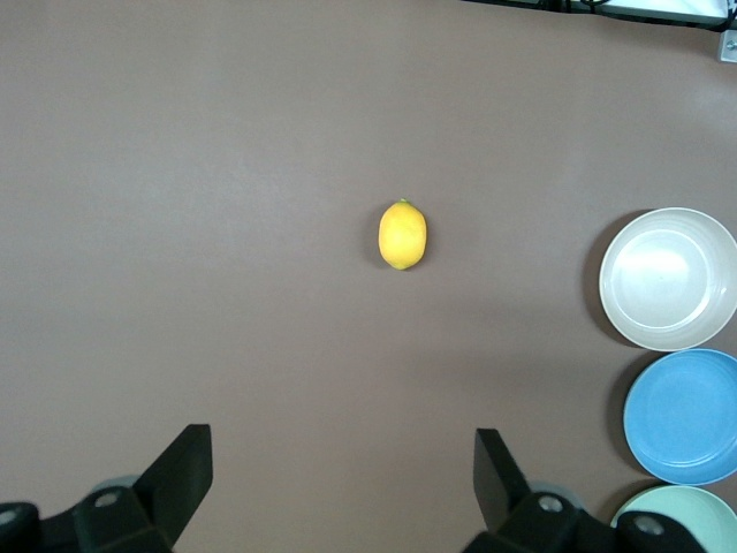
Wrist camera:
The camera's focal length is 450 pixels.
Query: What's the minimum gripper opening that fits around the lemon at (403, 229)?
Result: 5.9 cm
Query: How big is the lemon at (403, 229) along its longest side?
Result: 9.1 cm
